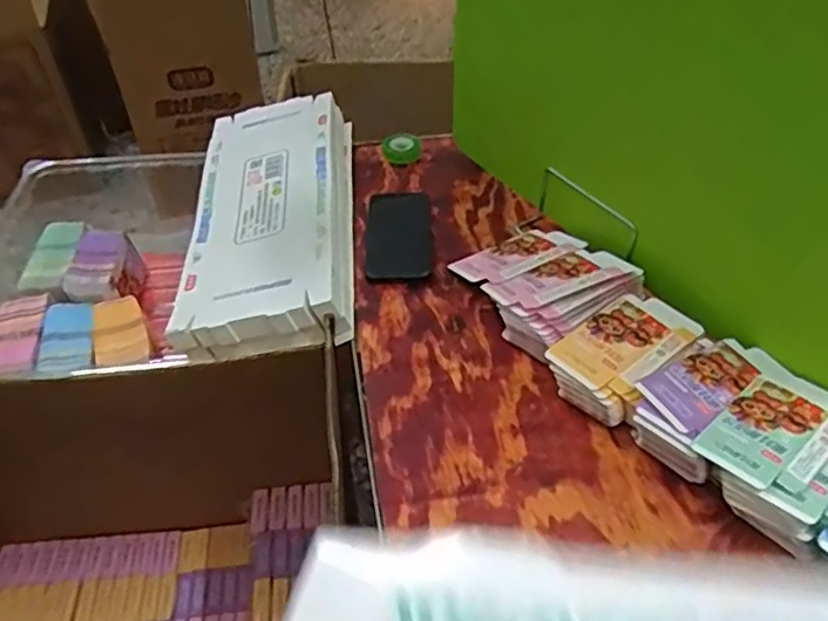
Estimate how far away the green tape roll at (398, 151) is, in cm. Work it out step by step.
Edges: (380, 148), (421, 148)
Actual span across the line of sight ≈ 5.9 cm
Span in the image = 421 − 380 = 41 px
Focal length ≈ 660 px
Depth = focal length × actual span / span in the image = 660 × 5.9 / 41 = 95.0 cm
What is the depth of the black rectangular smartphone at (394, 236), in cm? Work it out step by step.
Edges: (398, 193), (398, 280)
Actual span across the line of sight ≈ 10.9 cm
Span in the image = 280 − 193 = 87 px
Depth = focal length × actual span / span in the image = 660 × 10.9 / 87 = 82.7 cm
